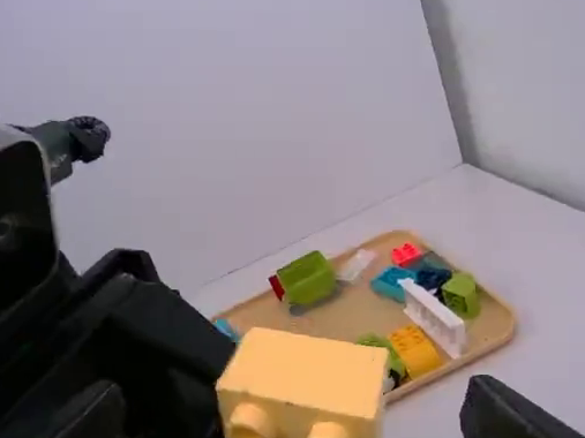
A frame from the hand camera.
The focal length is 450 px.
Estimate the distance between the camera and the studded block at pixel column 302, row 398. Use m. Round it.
0.08

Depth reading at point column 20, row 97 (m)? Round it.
0.62

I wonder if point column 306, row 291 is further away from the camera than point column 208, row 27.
No.

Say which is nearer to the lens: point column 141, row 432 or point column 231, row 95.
point column 141, row 432

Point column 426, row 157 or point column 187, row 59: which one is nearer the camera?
point column 187, row 59

